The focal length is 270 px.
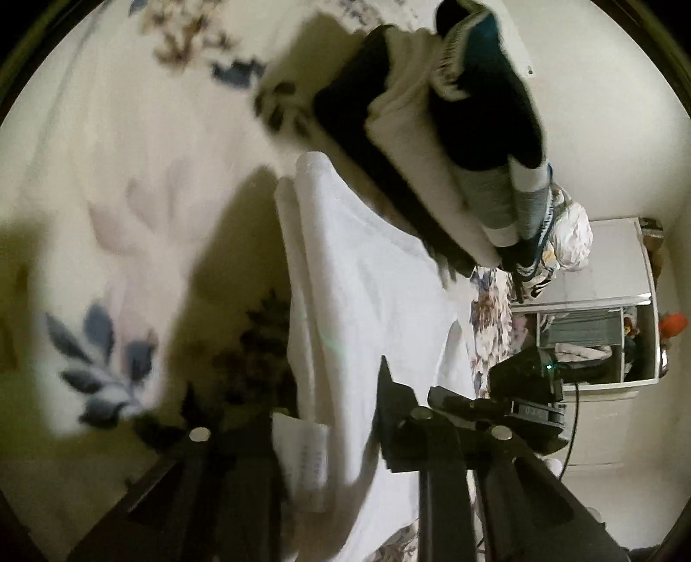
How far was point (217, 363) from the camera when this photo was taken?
102 mm

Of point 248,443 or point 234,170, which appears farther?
point 234,170

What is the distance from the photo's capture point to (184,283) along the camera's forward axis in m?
0.09

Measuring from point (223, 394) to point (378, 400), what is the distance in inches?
2.64

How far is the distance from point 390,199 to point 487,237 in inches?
3.93

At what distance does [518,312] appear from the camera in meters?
2.28

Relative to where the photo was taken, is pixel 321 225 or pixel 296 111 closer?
pixel 321 225

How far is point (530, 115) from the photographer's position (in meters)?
0.09

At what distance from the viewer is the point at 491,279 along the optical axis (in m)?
0.47

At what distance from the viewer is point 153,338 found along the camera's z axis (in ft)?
0.27

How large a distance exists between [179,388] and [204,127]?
0.12 m

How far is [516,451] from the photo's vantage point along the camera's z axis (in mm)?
62

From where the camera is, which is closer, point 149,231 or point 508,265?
point 149,231

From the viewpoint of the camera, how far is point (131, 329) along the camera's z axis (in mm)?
74

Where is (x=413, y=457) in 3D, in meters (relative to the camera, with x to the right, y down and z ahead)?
(0.022, 0.054, 0.073)

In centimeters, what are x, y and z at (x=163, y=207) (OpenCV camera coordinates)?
(-7.5, -3.6, 8.5)

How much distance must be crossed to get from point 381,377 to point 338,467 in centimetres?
4.2

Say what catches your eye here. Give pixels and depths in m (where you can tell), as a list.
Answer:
- floral blanket (130, 151)
- green light (550, 367)
- white garment (367, 294)
- white cabinet (605, 311)
- white label (302, 458): 0.075 m
